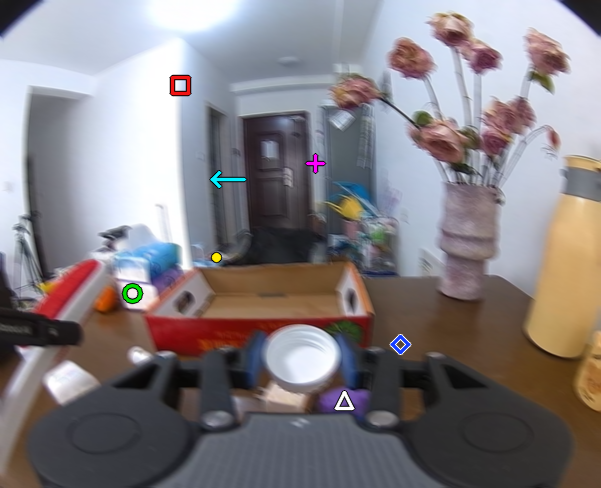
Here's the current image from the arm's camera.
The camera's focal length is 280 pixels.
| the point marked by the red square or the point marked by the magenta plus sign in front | point marked by the red square |
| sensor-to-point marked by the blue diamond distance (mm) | 399 |
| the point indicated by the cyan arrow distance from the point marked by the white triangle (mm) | 3774 |
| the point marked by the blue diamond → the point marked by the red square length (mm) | 3101 |
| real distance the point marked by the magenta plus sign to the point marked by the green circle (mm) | 4358 |
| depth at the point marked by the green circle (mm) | 518 |
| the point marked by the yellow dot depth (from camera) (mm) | 3089 |
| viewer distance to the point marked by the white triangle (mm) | 259 |
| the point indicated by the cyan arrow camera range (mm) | 3539 |
